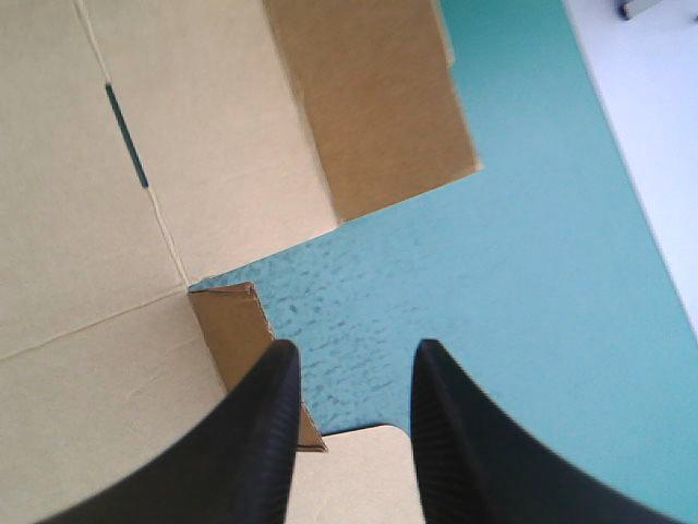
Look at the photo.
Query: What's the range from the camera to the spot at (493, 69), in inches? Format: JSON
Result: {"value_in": 16.7}
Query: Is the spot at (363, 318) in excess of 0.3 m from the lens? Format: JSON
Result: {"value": true}
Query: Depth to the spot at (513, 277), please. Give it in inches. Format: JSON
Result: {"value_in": 16.0}
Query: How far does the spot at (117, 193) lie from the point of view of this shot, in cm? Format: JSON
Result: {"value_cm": 30.1}
